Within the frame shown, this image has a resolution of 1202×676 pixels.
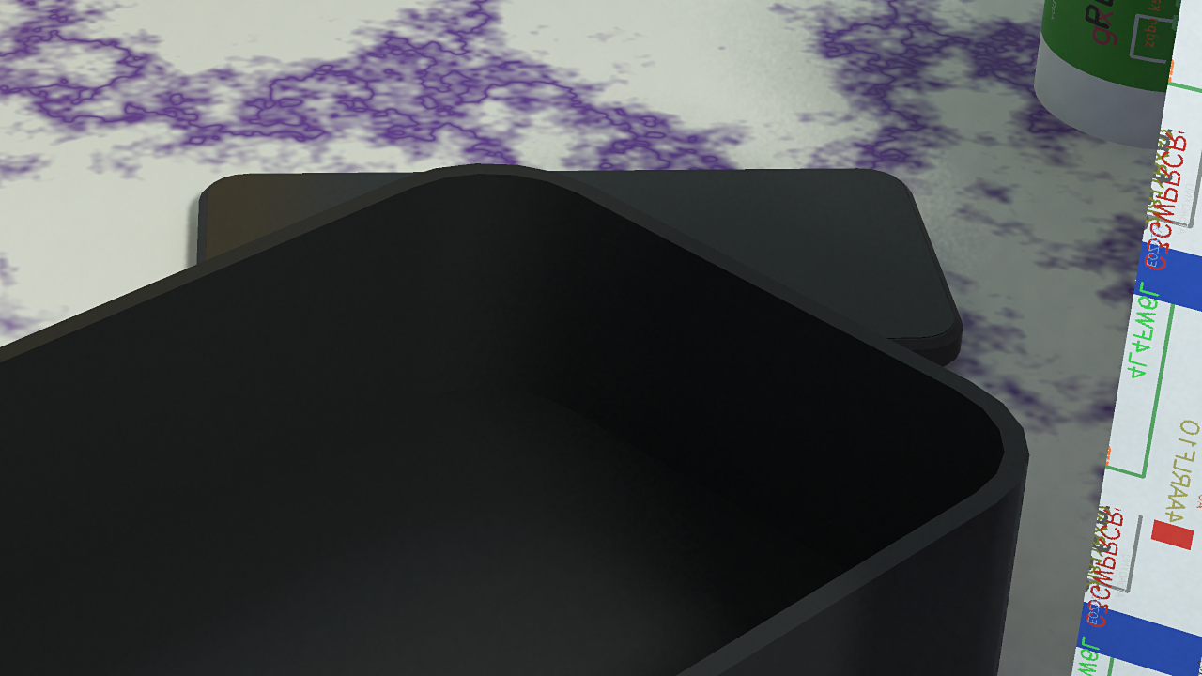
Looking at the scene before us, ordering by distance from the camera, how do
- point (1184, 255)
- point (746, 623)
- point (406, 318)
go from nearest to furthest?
point (1184, 255)
point (746, 623)
point (406, 318)

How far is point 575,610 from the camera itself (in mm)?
516

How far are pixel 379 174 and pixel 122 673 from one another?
0.173 meters

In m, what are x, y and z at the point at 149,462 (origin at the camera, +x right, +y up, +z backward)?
(-0.081, -0.022, -0.523)

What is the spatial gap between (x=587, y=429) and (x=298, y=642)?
86 millimetres

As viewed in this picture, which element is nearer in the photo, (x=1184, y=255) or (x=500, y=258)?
(x=1184, y=255)

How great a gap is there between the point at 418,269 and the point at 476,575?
0.214 feet

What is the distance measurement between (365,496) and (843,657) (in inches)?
4.92

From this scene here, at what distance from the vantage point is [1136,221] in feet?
2.139

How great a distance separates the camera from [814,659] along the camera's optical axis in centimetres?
44.3

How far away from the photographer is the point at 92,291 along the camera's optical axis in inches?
23.88

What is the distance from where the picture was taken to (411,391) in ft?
1.867

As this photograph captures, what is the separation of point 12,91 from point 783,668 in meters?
0.313

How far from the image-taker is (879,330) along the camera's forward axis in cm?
59.1

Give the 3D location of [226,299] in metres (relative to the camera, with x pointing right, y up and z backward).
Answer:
(-0.067, 0.007, -0.521)

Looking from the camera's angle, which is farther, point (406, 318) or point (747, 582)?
point (406, 318)

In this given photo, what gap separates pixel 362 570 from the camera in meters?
0.523

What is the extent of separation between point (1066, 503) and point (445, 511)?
118 mm

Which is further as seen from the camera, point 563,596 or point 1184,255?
point 563,596

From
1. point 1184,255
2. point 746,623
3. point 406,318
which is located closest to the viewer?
point 1184,255

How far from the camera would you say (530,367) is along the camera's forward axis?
572mm

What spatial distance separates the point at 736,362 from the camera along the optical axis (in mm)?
531

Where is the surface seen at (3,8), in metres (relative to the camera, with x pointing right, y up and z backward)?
(-0.147, 0.081, -0.718)
